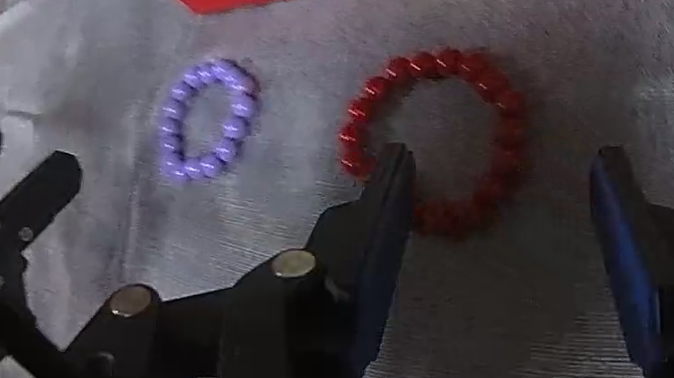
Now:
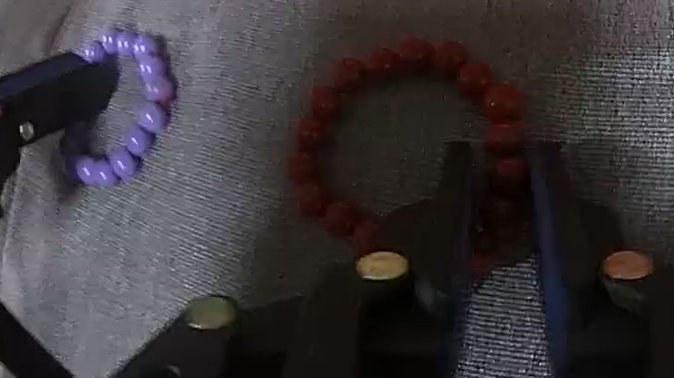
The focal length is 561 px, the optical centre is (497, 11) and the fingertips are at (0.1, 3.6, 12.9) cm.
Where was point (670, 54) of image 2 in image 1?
out of view
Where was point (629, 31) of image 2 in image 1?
[670, 53]
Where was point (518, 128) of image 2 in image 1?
[580, 148]
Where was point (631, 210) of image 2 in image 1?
out of view
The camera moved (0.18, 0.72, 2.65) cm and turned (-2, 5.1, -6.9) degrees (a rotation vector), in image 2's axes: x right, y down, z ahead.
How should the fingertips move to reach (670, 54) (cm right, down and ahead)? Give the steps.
In image 1: out of view, so can't triangulate
Estimated depth ≈ 13.7 cm
Right of the camera ≈ 4.4 cm
Down from the camera ≈ 1.1 cm
Offset = (right, down, depth) - fingertips = (4.4, 1.1, 13.7) - (0.1, 3.6, 12.9) = (4.3, -2.5, 0.8) cm
Between the fingers? no
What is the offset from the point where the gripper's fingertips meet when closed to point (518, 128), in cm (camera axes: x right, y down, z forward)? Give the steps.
In image 1: (580, 148)
Lens distortion: small
With the camera's turn undone = (580, 148) rotated by (2, -5.1, 6.9) degrees = (514, 132)
Shift in x = 514 - 518 = -4 px, too small to triangulate
Estimated depth ≈ 13.0 cm
Right of the camera = (x - centre x) * depth / focal length = (518 - 497) * 13.0 / 561 = 0.5 cm
Down from the camera = (y - centre y) * depth / focal length = (128 - 11) * 13.0 / 561 = 2.7 cm
Offset = (right, down, depth) - fingertips = (0.5, 2.7, 13.0) - (0.1, 3.6, 12.9) = (0.4, -0.9, 0.1) cm
Between the fingers? yes
